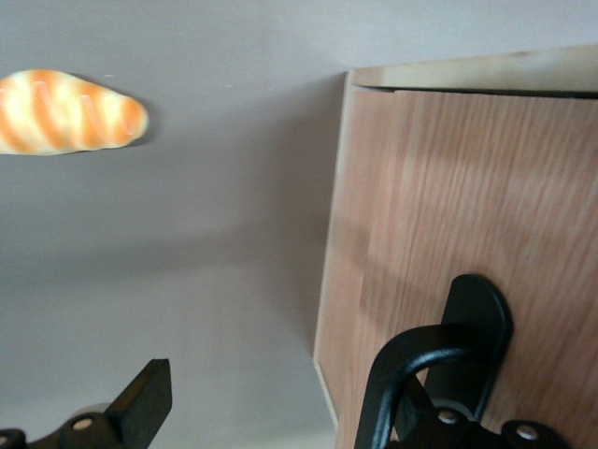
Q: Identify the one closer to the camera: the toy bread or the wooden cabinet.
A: The wooden cabinet
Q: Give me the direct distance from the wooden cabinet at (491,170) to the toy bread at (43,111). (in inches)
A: 11.8 in
